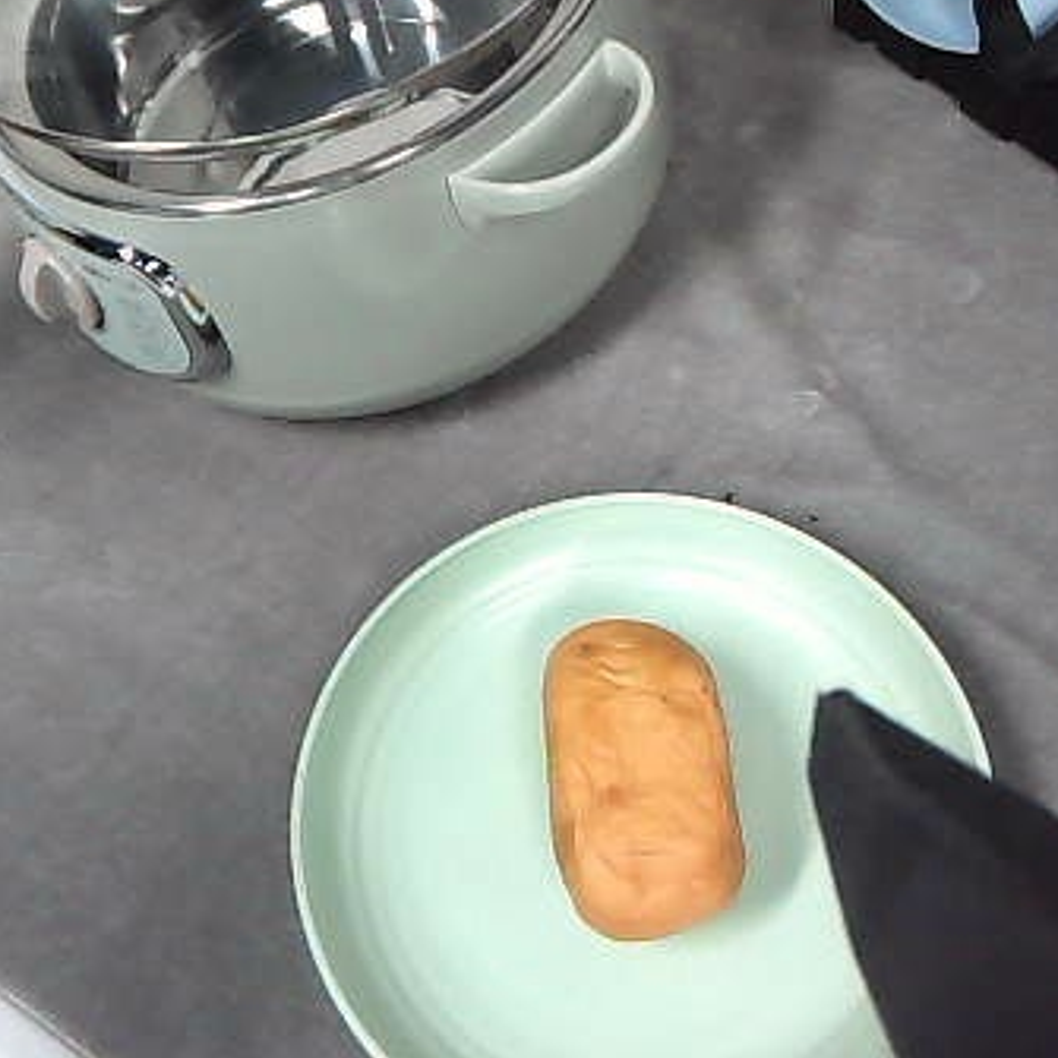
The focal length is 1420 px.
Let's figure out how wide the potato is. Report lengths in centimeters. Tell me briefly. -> 5.0 centimetres
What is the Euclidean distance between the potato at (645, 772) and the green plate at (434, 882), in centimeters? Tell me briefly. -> Approximately 8.1 centimetres.
